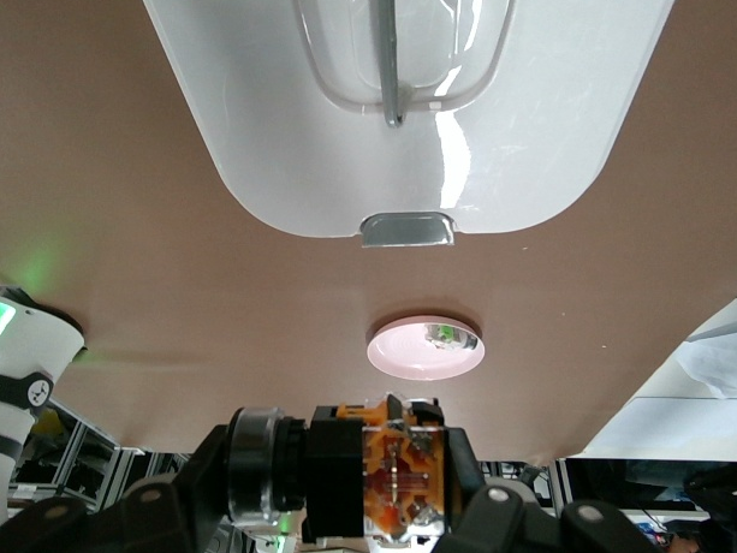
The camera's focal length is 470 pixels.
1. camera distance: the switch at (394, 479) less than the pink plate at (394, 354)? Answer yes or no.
Yes.
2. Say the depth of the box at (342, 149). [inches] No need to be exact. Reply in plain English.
The box at (342, 149) has a depth from the camera of 11 inches.
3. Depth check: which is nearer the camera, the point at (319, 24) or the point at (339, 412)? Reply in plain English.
Of the point at (319, 24) and the point at (339, 412), the camera is closer to the point at (339, 412).
